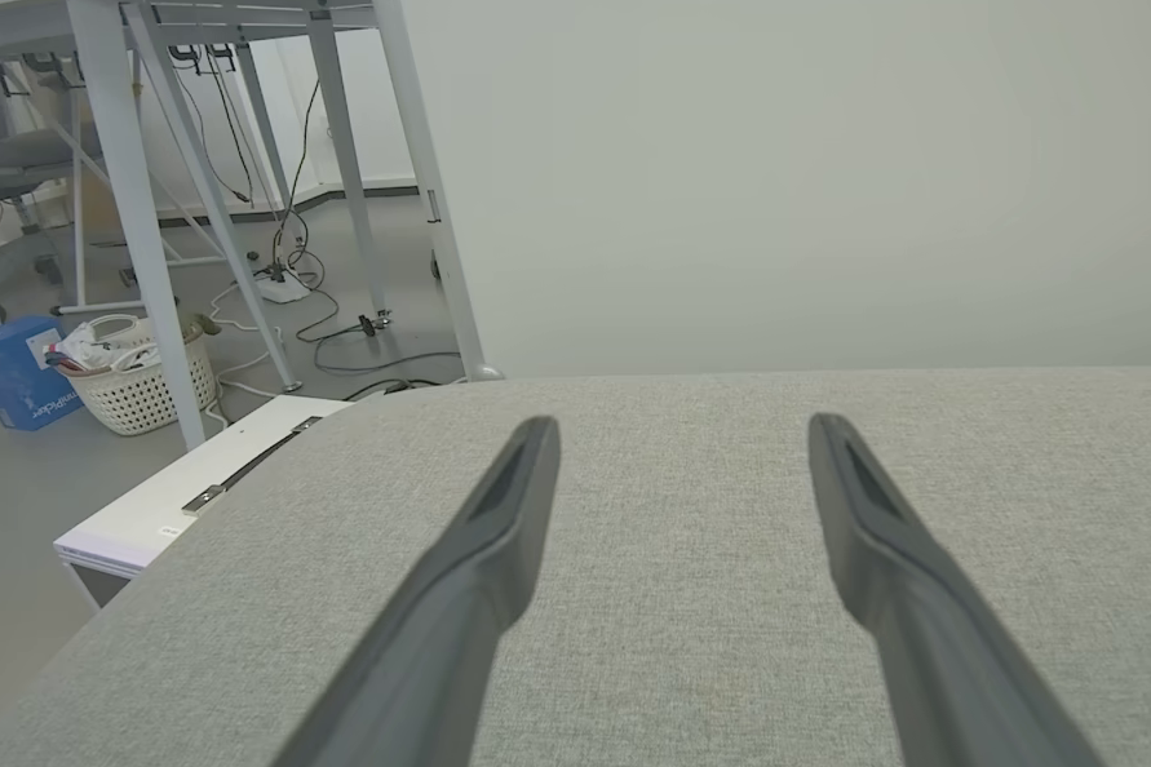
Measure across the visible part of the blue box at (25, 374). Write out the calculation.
Physical size ≈ 22.6 cm
Edge pixels: (4, 324), (46, 424)
Size in the image = √((46 - 4)² + (424 - 324)²) = 108 px
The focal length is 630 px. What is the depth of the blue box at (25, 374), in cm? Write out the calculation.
Distance from the camera = focal length × physical size / size in the image = 630 × 22.6 / 108 = 131.8 cm
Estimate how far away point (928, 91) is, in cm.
54.9
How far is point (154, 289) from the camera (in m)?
0.939
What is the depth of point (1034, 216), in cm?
58.6
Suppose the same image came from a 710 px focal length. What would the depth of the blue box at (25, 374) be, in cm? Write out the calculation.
Distance from the camera = focal length × physical size / size in the image = 710 × 22.6 / 108 = 148.6 cm
